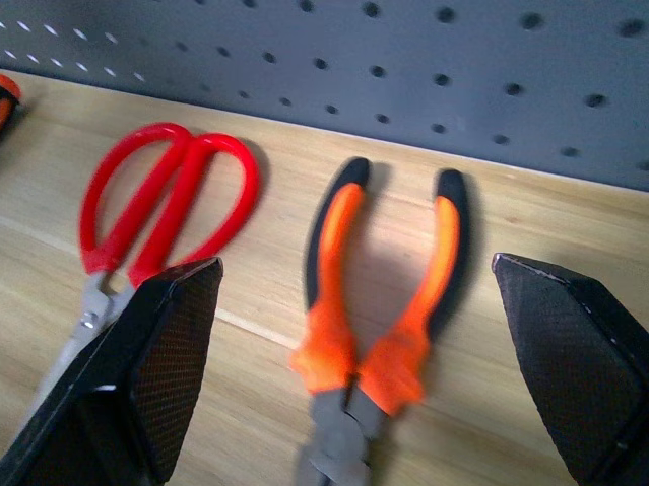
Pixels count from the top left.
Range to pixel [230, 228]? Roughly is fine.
184mm.
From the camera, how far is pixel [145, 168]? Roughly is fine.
220mm.
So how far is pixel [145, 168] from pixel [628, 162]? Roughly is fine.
225mm.
